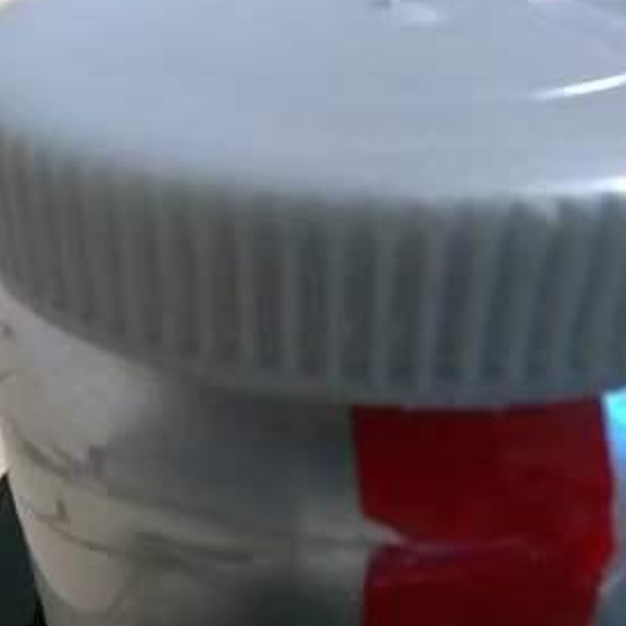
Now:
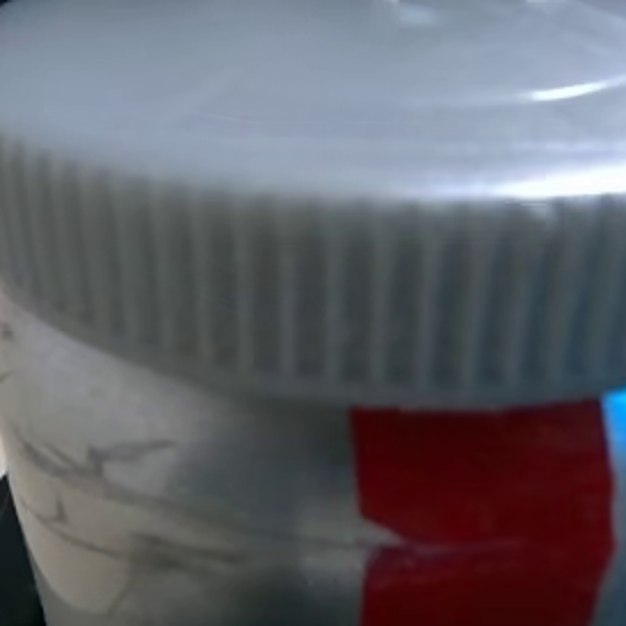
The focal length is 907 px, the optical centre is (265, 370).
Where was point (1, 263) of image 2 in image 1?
on the gripper
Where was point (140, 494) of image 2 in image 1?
moved
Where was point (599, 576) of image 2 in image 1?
on the gripper
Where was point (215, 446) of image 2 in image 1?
moved
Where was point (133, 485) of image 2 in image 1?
moved
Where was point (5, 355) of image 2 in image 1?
on the gripper
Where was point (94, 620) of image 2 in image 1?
on the gripper
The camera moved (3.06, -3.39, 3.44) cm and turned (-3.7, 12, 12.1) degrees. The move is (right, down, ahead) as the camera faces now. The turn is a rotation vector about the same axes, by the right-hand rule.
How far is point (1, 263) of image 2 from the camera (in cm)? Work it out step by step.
Same point in image 1: it moves with the camera, so can't triangulate
Estimated depth ≈ 6.0 cm
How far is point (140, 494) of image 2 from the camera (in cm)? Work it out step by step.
Same point in image 1: it moved, so can't triangulate
Estimated depth ≈ 6.1 cm
